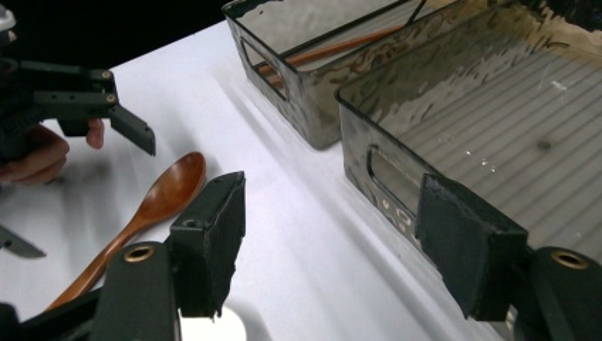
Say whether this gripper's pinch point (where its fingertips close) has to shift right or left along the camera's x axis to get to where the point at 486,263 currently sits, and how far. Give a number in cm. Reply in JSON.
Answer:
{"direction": "right", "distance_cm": 3.1}

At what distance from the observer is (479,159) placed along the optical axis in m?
0.227

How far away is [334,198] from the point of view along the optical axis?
228 millimetres

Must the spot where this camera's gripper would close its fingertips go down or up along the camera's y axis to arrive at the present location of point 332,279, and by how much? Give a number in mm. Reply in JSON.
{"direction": "down", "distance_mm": 61}

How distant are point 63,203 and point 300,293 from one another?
0.764 feet

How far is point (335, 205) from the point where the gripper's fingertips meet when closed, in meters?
0.114

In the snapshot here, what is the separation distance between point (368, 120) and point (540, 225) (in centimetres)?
13.0

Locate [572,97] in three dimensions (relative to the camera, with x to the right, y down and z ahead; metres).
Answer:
(0.221, -0.059, 0.249)

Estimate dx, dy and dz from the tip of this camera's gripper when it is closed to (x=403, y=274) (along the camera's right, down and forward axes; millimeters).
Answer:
(53, 56, 73)

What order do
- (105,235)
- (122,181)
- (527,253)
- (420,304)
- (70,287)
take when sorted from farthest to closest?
1. (122,181)
2. (105,235)
3. (70,287)
4. (420,304)
5. (527,253)

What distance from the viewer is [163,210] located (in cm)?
23.4

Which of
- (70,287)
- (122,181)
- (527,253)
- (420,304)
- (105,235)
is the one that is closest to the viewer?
(527,253)

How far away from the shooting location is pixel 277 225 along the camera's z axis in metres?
0.223

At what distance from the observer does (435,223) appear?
87 millimetres

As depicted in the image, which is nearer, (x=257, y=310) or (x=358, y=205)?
(x=257, y=310)

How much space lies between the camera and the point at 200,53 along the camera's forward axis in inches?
15.78

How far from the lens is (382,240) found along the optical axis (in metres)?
0.201

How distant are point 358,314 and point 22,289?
24.4cm

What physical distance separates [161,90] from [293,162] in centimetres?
21.0

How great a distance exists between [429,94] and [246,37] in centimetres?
15.8

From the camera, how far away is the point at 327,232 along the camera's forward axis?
0.212 meters

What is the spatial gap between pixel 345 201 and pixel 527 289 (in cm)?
16.3

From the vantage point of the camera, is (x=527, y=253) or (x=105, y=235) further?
(x=105, y=235)

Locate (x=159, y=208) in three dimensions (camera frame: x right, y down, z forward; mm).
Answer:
(-108, 29, 236)

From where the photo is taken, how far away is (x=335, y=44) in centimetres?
34.2

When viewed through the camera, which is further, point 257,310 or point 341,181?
point 341,181

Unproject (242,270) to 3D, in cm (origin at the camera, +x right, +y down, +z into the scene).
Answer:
(-3.9, 6.7, 20.6)
